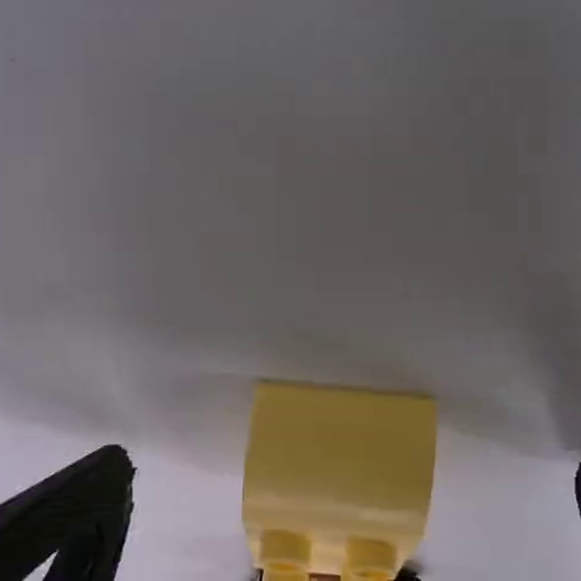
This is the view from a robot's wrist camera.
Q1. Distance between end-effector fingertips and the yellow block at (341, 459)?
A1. 1.7 centimetres

